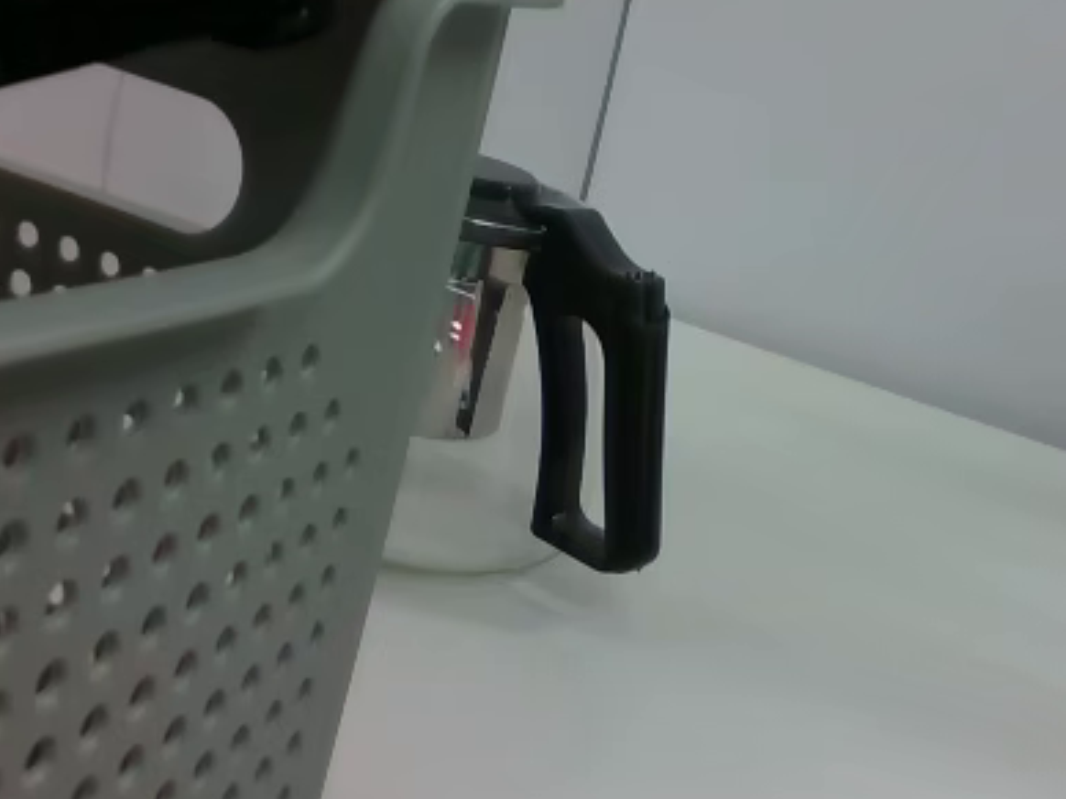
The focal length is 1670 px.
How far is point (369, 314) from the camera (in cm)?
25.0
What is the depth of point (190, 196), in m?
0.751
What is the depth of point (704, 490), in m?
0.654
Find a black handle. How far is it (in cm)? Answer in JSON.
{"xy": [581, 278], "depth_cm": 48.2}
